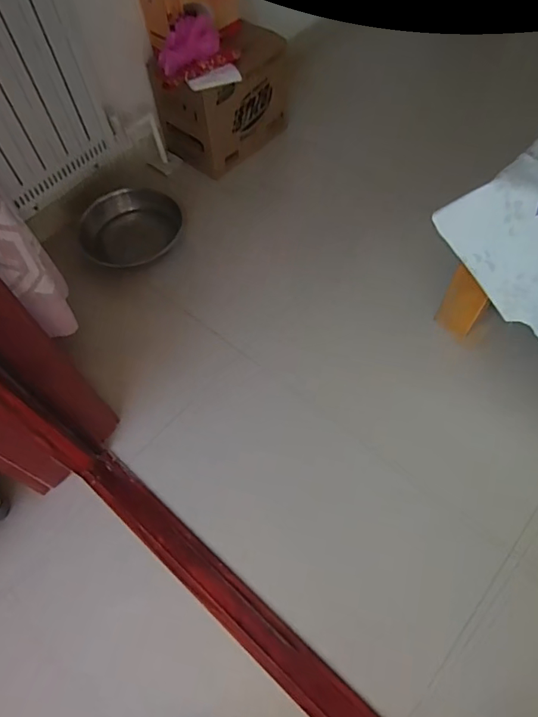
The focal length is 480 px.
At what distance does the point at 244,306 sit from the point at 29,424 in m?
0.783

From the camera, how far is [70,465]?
3.701 feet

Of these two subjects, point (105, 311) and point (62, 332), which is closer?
point (62, 332)

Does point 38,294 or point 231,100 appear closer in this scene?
point 38,294

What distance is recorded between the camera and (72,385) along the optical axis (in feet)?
3.518

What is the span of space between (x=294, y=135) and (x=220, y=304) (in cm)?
69.7

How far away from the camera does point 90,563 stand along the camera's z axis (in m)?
1.521

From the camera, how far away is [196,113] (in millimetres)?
1539

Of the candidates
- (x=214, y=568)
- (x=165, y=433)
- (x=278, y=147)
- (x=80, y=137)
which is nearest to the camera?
(x=214, y=568)

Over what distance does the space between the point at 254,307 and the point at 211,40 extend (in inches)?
31.53

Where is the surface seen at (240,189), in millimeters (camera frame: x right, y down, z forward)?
(-105, -610, 1756)

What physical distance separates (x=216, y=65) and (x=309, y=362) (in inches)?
37.59

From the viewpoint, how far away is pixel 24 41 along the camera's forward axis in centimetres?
117.5

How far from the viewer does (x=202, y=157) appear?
5.485ft

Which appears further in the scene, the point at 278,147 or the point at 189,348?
the point at 278,147

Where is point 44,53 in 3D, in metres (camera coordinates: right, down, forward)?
(-0.567, -0.771, 1.230)

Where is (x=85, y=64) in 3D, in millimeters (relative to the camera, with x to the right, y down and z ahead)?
(-512, -819, 1356)

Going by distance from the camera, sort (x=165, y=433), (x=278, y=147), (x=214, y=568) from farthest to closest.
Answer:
(x=278, y=147)
(x=165, y=433)
(x=214, y=568)

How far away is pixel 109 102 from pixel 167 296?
607 millimetres

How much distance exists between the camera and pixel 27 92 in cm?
124.5

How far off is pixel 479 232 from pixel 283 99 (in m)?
1.024

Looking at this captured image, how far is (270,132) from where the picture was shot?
69.08 inches

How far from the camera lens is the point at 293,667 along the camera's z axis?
36.16 inches
